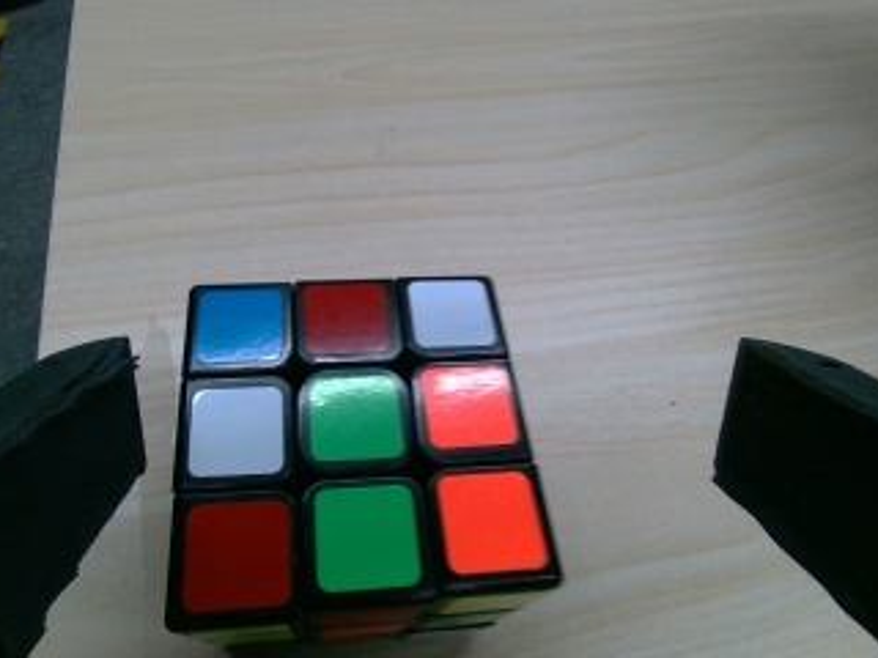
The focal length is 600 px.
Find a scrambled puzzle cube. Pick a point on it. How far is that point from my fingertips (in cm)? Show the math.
Where the fingertips would meet: at (432, 363), depth ≈ 11.2 cm
Scrambled puzzle cube: at (363, 459), depth ≈ 9.0 cm
Forward = object depth - fingertip depth = 9.0 - 11.2 = -2.2 cm
Right of the fingertips ≈ -1.3 cm
Down from the fingertips ≈ 1.3 cm
Straight-line distance = √(forward² + right² + down²) = √((-2.2)² + (-1.3)² + 1.3²) = 2.9 cm
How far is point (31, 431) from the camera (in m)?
0.07
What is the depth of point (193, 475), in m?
0.09
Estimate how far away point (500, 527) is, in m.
0.09
